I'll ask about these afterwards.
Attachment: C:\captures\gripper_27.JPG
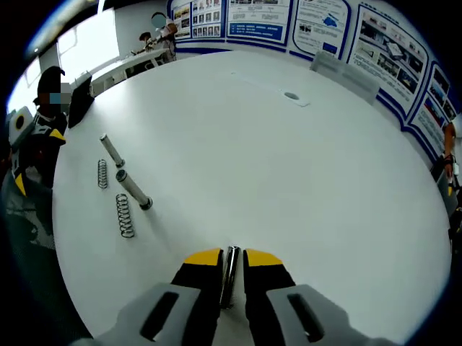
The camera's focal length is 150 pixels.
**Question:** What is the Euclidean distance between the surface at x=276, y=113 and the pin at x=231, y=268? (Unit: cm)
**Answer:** 26.7

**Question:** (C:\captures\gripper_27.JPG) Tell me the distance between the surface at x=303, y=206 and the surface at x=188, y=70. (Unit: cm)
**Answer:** 57.2

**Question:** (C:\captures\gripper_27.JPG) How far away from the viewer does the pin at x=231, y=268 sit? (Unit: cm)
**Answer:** 11.4

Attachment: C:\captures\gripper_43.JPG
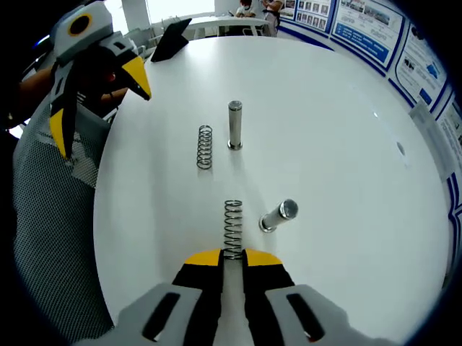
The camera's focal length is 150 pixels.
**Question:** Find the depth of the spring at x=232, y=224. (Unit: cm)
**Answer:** 13.1

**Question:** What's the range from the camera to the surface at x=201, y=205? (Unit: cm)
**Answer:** 13.9

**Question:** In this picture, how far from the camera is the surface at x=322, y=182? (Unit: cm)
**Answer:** 14.9

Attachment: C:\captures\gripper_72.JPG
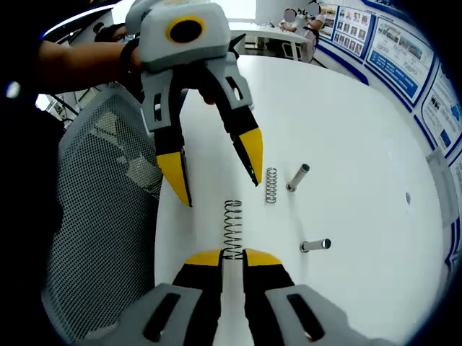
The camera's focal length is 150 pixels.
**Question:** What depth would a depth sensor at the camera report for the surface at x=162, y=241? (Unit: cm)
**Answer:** 18.4

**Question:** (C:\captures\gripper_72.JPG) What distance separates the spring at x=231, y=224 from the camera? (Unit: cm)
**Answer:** 19.4

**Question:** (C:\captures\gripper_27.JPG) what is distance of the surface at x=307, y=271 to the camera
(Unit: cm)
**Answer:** 11.6

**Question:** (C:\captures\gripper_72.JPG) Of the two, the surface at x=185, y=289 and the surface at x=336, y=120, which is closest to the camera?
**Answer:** surface at x=185, y=289

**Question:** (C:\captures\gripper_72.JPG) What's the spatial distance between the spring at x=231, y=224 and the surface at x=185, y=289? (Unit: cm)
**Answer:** 14.6

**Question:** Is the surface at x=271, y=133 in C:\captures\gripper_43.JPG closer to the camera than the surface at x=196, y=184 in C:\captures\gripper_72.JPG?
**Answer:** Yes

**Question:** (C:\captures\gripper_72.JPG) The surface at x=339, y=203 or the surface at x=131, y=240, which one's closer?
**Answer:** surface at x=131, y=240

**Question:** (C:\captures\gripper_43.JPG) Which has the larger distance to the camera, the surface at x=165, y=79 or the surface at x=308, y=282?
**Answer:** surface at x=165, y=79

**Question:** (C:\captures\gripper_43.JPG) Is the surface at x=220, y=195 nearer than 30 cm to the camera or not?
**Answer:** Yes

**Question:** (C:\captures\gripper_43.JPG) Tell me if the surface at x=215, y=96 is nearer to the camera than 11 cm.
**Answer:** No

